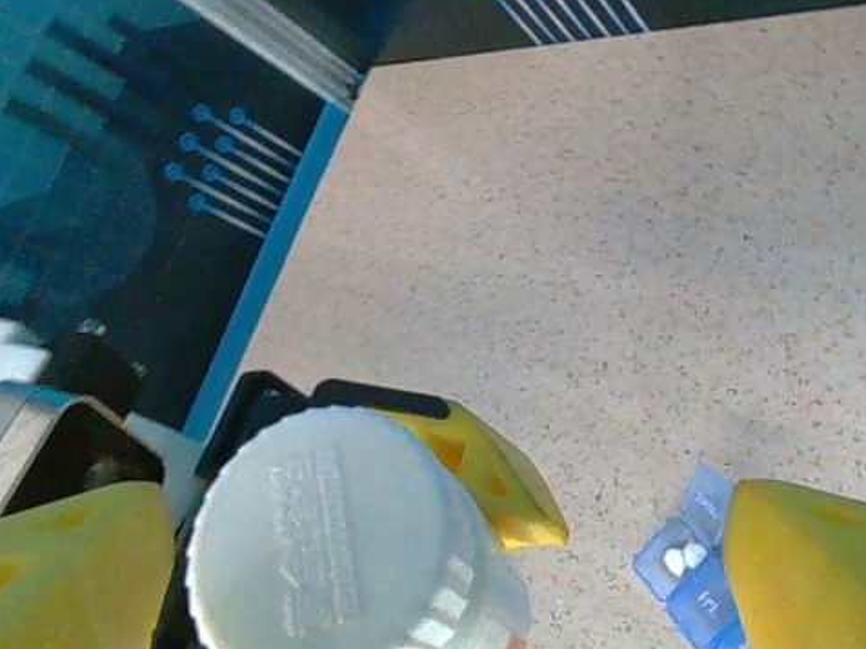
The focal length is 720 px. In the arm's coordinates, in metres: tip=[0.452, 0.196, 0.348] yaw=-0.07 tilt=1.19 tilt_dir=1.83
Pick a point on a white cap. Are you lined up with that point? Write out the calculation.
White cap: pixel (333, 546)
Going straight down, the gripper lands at: (472, 525)
Gap right in the image ≈ -0.018 m
Gap up in the image ≈ -0.001 m
Image right, in the arm's axes = (cos(yaw), sin(yaw)) = (cos(-0.07), sin(-0.07)) = (0.998, -0.070)
Image up, in the arm's axes = (-sin(yaw), cos(yaw)) = (0.070, 0.998)
Move = gap right × image right + gap up × image up = -0.018 × (0.998, -0.070) + (-0.001) × (0.070, 0.998) = (-0.018, 0.000) m
Goal = tip + move = (0.452, 0.196) + (-0.018, 0.000) = (0.434, 0.196) m
Distance to move = √((-0.018)² + 0.000²) = 0.018 m
Lined up (within 0.02 m)? 0.018 < 0.02, so yes
